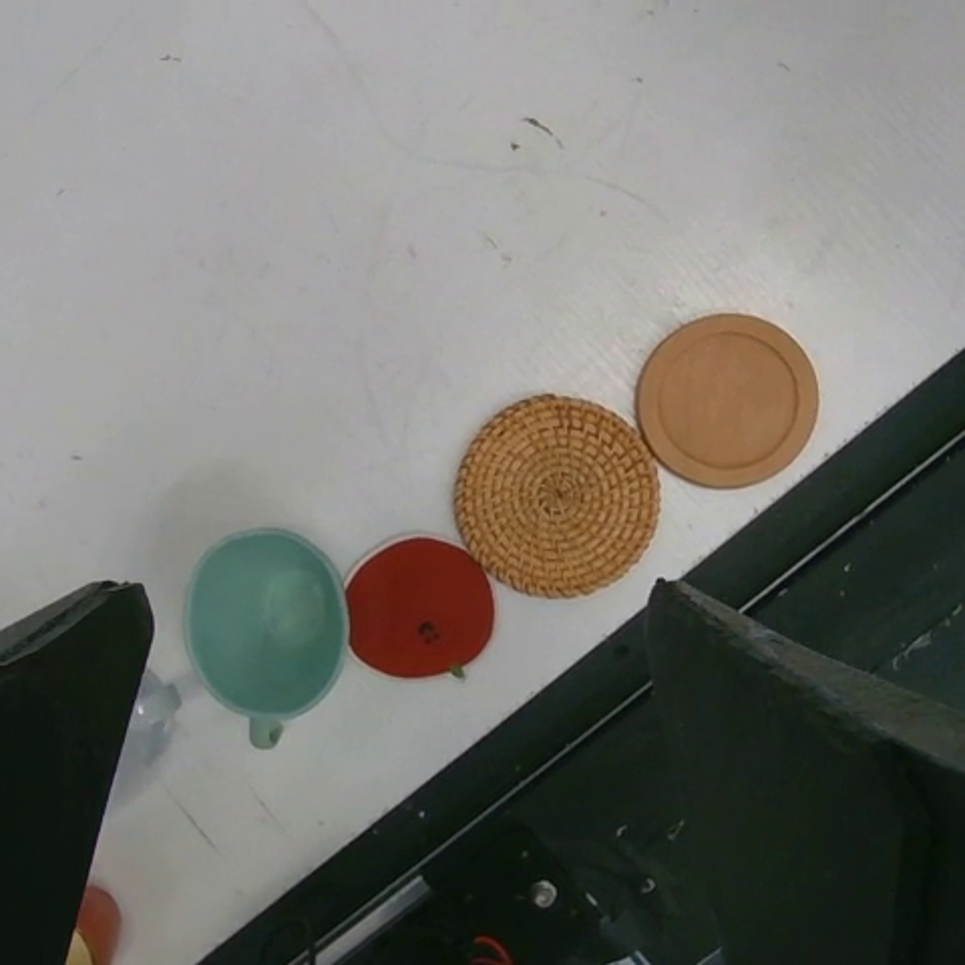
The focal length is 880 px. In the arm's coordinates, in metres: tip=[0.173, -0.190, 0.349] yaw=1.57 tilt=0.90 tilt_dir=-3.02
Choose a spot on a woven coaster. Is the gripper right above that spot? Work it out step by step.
Woven coaster: at (557, 495)
Spot straight below the gripper: (495, 532)
Offset right in the image ≈ 0.033 m
Offset up in the image ≈ 0.020 m
Image right, in the arm's axes = (cos(yaw), sin(yaw)) = (cos(1.57), sin(1.57)) = (0.001, 1.000)
Image up, in the arm's axes = (-sin(yaw), cos(yaw)) = (-1.000, 0.001)
Move = offset right × image right + offset up × image up = 0.033 × (0.001, 1.000) + 0.020 × (-1.000, 0.001) = (-0.020, 0.033) m
Goal = tip + move = (0.173, -0.190) + (-0.020, 0.033) = (0.153, -0.157) m
Length of the move = √((-0.020)² + 0.033²) = 0.039 m
Lined up (within 0.02 m)? 0.039 ≥ 0.02, so no
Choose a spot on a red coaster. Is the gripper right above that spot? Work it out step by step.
Red coaster: at (421, 610)
Spot straight below the gripper: (495, 532)
Offset right in the image ≈ -0.041 m
Offset up in the image ≈ -0.043 m
Image right, in the arm's axes = (cos(yaw), sin(yaw)) = (cos(1.57), sin(1.57)) = (0.001, 1.000)
Image up, in the arm's axes = (-sin(yaw), cos(yaw)) = (-1.000, 0.001)
Move = offset right × image right + offset up × image up = -0.041 × (0.001, 1.000) + (-0.043) × (-1.000, 0.001) = (0.043, -0.041) m
Goal = tip + move = (0.173, -0.190) + (0.043, -0.041) = (0.216, -0.231) m
Length of the move = √(0.043² + (-0.041)²) = 0.059 m
Lined up (within 0.02 m)? 0.059 ≥ 0.02, so no
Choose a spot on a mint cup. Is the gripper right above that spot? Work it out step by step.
Mint cup: at (264, 620)
Spot straight below the gripper: (495, 532)
Offset right in the image ≈ -0.129 m
Offset up in the image ≈ -0.050 m
Image right, in the arm's axes = (cos(yaw), sin(yaw)) = (cos(1.57), sin(1.57)) = (0.001, 1.000)
Image up, in the arm's axes = (-sin(yaw), cos(yaw)) = (-1.000, 0.001)
Move = offset right × image right + offset up × image up = -0.129 × (0.001, 1.000) + (-0.050) × (-1.000, 0.001) = (0.050, -0.129) m
Goal = tip + move = (0.173, -0.190) + (0.050, -0.129) = (0.223, -0.319) m
Length of the move = √(0.050² + (-0.129)²) = 0.138 m
Lined up (within 0.02 m)? 0.138 ≥ 0.02, so no
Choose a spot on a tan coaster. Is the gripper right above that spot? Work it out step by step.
Tan coaster: at (726, 397)
Spot straight below the gripper: (495, 532)
Offset right in the image ≈ 0.120 m
Offset up in the image ≈ 0.071 m
Image right, in the arm's axes = (cos(yaw), sin(yaw)) = (cos(1.57), sin(1.57)) = (0.001, 1.000)
Image up, in the arm's axes = (-sin(yaw), cos(yaw)) = (-1.000, 0.001)
Move = offset right × image right + offset up × image up = 0.120 × (0.001, 1.000) + 0.071 × (-1.000, 0.001) = (-0.071, 0.120) m
Goal = tip + move = (0.173, -0.190) + (-0.071, 0.120) = (0.102, -0.070) m
Length of the move = √((-0.071)² + 0.120²) = 0.139 m
Lined up (within 0.02 m)? 0.139 ≥ 0.02, so no
